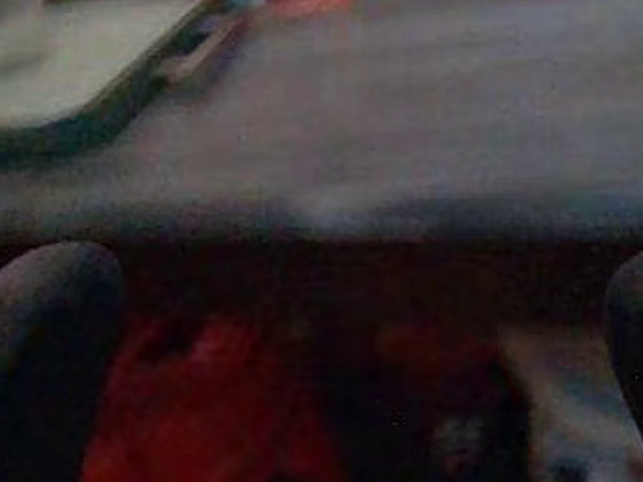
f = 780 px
Between the point at (x=487, y=104) and the point at (x=175, y=67), the one closer to the camera is the point at (x=487, y=104).
The image puts the point at (x=221, y=471) at a depth of 600 millimeters.
The distance from the camera to the point at (x=370, y=230) is 309 millimeters.
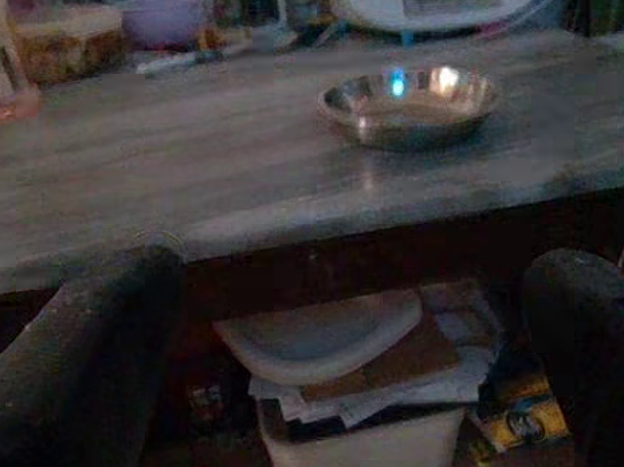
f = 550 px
Between the point at (x=587, y=74) and the point at (x=210, y=150), the one closer to the camera is the point at (x=210, y=150).
The image puts the point at (x=409, y=19) at a depth of 667 millimeters.
The distance from the camera to the point at (x=384, y=451) is 823 millimeters.
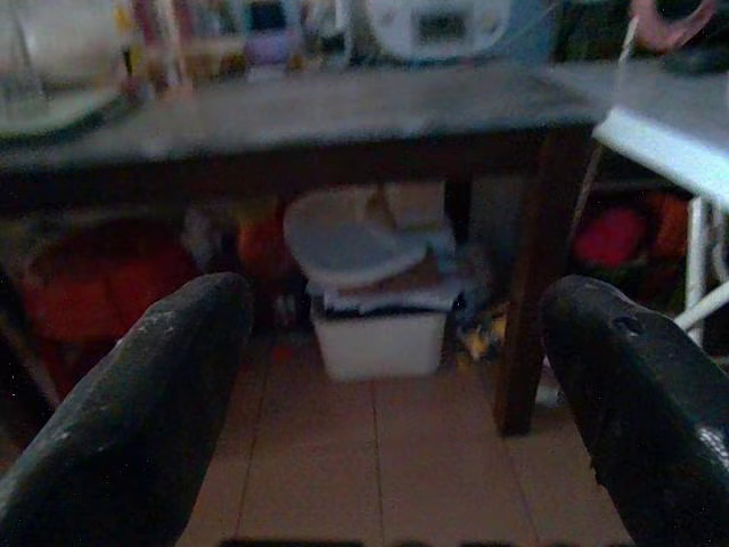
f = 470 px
Between the point at (x=587, y=419) and the point at (x=391, y=270), the one closer to the camera is the point at (x=587, y=419).
The image puts the point at (x=116, y=49) at a depth of 806 millimeters.
The distance from the camera to the point at (x=443, y=251) is 1089 millimeters.
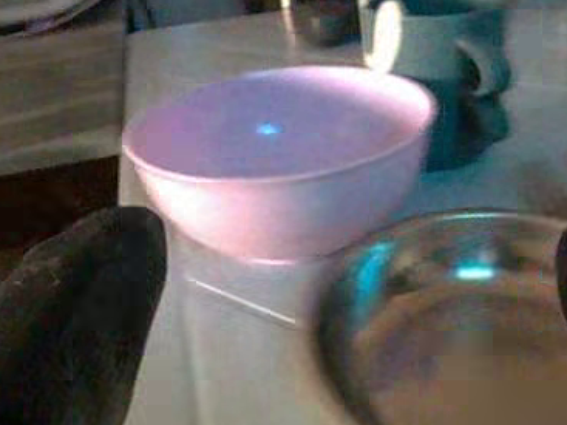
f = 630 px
Between the point at (x=184, y=153) and the point at (x=149, y=421), the one closer to the camera is the point at (x=149, y=421).
The image puts the point at (x=314, y=34) at a depth of 605 millimeters.
The distance from the camera to the point at (x=447, y=98) is 329 millimeters.
